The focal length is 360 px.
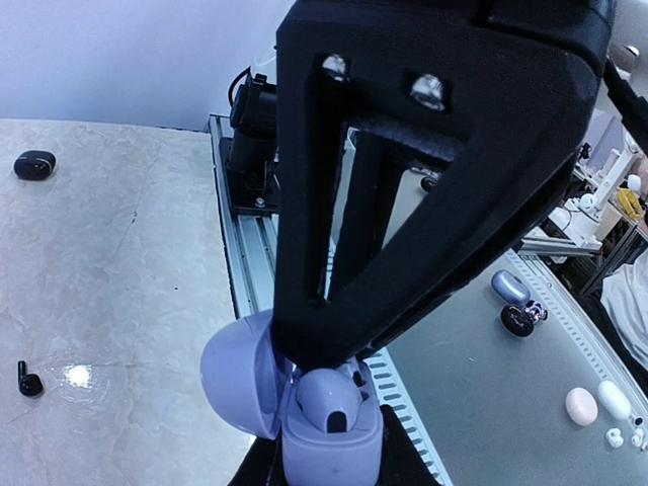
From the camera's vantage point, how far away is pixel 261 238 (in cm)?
38.6

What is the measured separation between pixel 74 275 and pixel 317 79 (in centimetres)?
29.2

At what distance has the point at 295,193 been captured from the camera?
0.08m

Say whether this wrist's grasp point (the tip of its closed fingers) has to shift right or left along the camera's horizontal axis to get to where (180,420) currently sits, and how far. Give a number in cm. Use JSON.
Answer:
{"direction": "left", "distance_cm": 9.8}

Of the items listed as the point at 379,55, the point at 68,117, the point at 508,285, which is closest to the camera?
the point at 379,55

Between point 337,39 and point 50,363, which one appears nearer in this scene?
point 337,39

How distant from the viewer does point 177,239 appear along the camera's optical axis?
342mm

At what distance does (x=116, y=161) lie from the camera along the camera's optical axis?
0.41 m

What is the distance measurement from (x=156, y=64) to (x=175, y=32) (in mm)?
65

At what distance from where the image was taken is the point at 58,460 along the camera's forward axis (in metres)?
0.15

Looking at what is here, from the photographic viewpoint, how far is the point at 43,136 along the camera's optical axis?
1.300 feet

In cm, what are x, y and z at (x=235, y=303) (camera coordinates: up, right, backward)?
(-5.2, -7.9, -30.6)

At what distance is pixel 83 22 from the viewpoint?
417mm

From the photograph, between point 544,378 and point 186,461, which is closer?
point 186,461

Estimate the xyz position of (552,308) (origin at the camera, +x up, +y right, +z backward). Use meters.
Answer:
(-0.104, 0.365, -0.491)

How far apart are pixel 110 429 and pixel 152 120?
56.2 centimetres

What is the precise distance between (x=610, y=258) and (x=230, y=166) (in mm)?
3313

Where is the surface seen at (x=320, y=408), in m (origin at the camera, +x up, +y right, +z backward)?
(-0.031, -0.001, -0.063)

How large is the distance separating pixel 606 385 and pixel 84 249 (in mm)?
638

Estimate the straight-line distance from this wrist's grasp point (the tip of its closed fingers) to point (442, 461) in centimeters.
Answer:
21.2

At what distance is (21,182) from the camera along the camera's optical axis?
1.022ft

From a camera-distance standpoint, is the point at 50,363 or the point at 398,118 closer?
the point at 398,118

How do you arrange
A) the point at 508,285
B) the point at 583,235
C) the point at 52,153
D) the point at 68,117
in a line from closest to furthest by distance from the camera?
1. the point at 52,153
2. the point at 508,285
3. the point at 68,117
4. the point at 583,235

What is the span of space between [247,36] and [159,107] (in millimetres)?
204

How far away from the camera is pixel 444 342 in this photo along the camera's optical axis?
13.82 inches

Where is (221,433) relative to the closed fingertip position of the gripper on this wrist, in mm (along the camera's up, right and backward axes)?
(-76, -71, -115)

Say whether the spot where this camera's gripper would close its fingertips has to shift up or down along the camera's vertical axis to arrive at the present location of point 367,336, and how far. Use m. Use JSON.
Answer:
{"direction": "up", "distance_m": 0.032}
